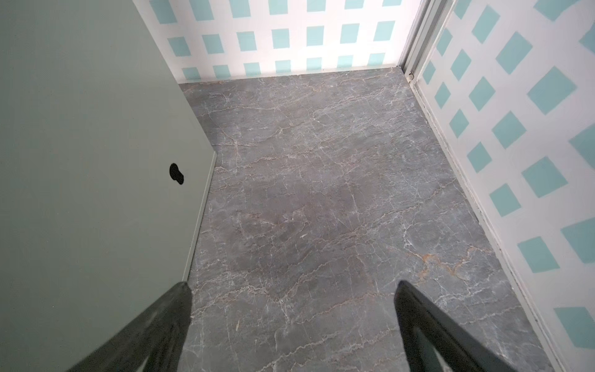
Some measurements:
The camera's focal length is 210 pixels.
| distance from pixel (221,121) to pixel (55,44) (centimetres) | 22.4 |
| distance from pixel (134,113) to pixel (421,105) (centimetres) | 36.1 |
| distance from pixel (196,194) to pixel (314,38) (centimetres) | 31.7 |
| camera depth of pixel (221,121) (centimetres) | 32.3 |
